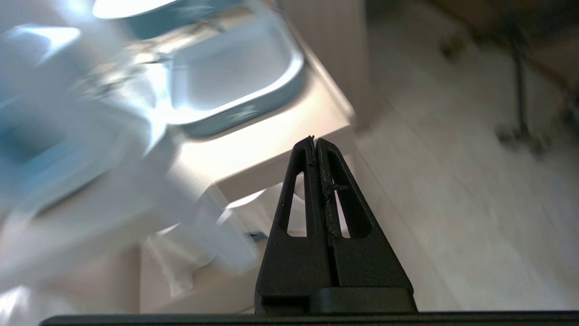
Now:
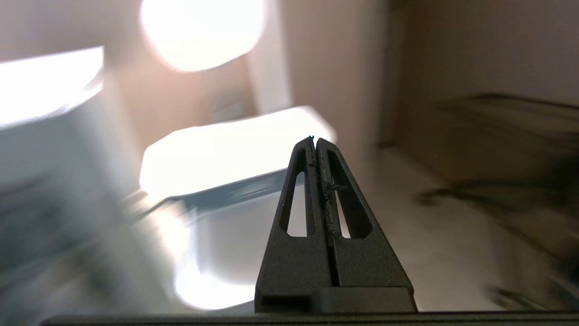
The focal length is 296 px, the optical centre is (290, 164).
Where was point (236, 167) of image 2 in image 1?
out of view
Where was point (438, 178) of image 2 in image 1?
[458, 23]
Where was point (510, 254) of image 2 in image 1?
[526, 90]
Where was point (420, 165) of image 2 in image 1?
[440, 13]
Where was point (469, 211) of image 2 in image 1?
[488, 54]
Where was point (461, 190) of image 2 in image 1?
[482, 32]
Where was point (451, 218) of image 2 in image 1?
[466, 64]
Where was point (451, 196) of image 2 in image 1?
[470, 41]
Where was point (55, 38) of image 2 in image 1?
out of view
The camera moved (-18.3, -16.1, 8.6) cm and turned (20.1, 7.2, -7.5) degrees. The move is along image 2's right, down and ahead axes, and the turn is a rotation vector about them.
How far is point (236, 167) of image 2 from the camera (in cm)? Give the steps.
In image 1: out of view, so can't triangulate
Estimated depth ≈ 53.0 cm
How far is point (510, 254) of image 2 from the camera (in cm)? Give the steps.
In image 1: (526, 90)
Lens distortion: small
Corrected for the turn = (526, 90) rotated by (-20.1, -7.2, 7.5) degrees = (469, 223)
Disparity in x = 469 - 510 = -41 px
Pixels from centre = 469 - 290 = 179 px
Depth = (focal length × move right - pixels from centre × move ahead) / disparity = (296 × (-18.3) - 179 × 8.6) / (-41) = (-5416.8 - 1539.4) / (-41) = -6956.2 / (-41) = 169.7 cm
